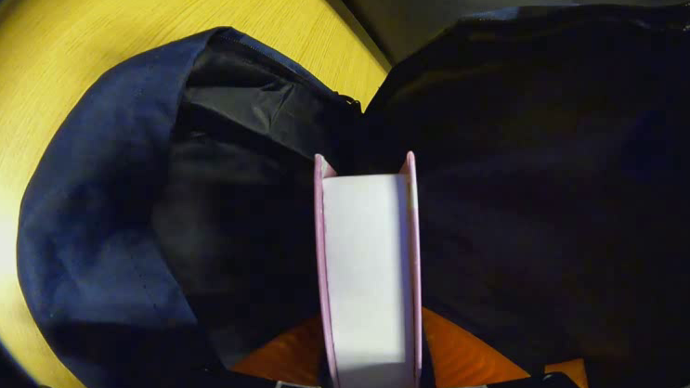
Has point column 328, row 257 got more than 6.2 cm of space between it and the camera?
yep
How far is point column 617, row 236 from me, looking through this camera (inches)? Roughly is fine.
Depth: 3 in.
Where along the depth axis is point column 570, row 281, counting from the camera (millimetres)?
I'd say 88 mm.
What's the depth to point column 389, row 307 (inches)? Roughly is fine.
Around 4 in.
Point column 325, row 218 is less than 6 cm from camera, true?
nope
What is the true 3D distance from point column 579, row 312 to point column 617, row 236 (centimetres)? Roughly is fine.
The distance is about 4 cm.
